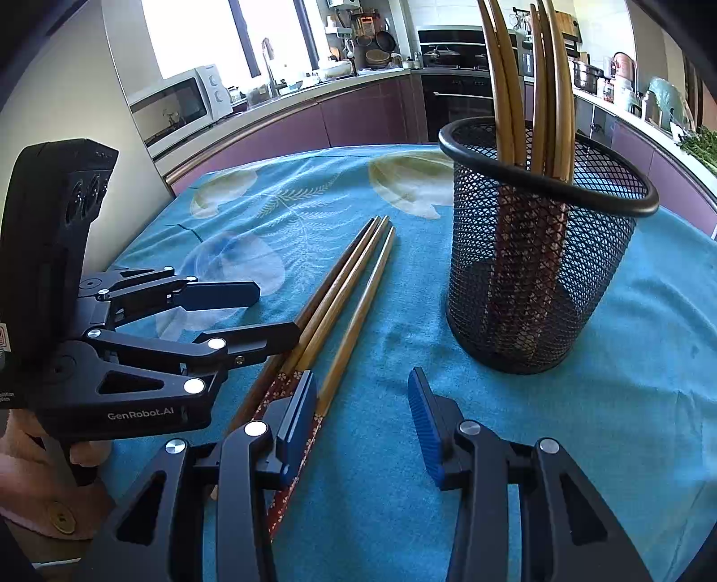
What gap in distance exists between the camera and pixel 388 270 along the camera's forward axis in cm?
17.5

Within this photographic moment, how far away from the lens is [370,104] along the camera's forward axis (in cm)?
123.4

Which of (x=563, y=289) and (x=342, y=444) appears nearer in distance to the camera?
(x=563, y=289)

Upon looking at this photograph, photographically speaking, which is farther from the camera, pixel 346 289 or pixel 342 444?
pixel 346 289

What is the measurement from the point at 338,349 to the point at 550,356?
4.20 inches

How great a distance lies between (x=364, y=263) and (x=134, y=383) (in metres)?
0.148

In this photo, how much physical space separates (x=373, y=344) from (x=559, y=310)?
0.091m

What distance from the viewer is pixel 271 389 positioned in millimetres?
130

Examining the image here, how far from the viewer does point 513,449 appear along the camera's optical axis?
0.069 m

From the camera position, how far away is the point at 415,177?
0.812ft

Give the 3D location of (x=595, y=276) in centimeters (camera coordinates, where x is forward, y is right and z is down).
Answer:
(6.7, 7.9, -1.1)

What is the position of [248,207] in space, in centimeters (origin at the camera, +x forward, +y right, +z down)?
(27.9, -12.8, -11.7)

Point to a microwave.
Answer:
[179, 103]

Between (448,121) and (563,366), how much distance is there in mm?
2343

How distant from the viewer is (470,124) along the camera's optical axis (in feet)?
0.300

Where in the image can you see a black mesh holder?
[533,278]

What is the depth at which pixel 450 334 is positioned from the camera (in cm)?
13.7

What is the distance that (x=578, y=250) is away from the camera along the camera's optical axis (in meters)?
0.062
